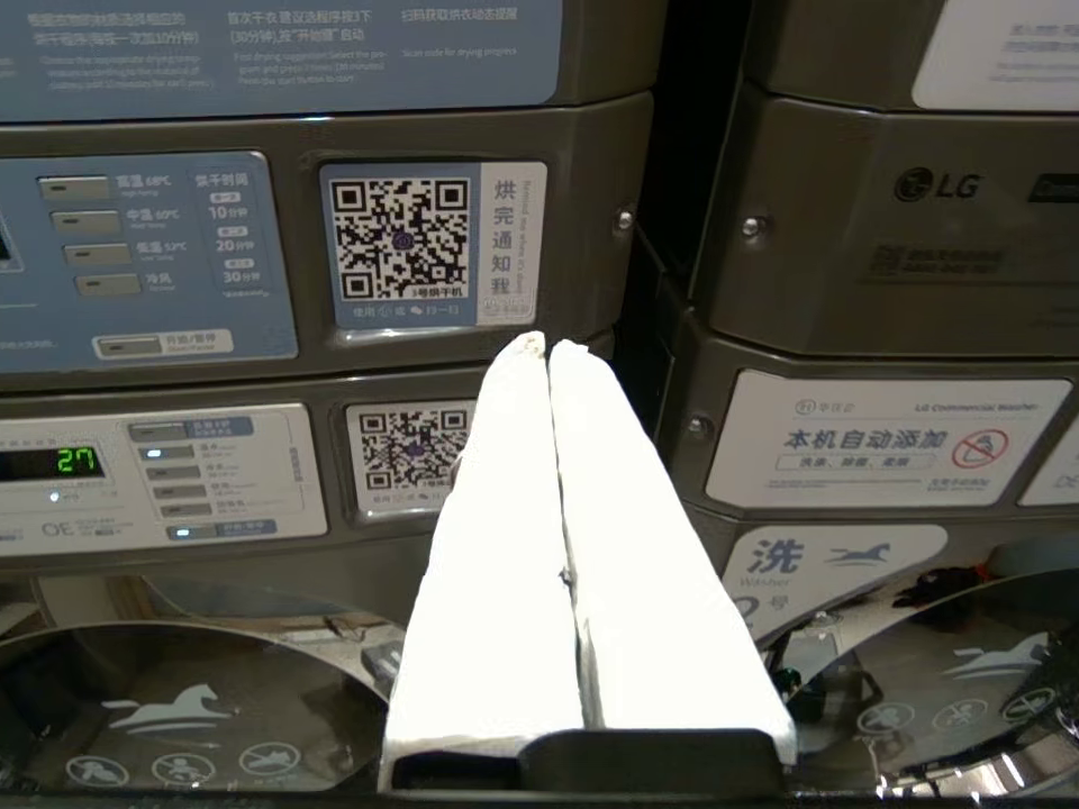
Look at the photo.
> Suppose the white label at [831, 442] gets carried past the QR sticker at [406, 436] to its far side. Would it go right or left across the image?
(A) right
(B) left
(B)
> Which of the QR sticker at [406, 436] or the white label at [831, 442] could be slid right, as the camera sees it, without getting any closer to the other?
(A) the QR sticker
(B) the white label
(B)
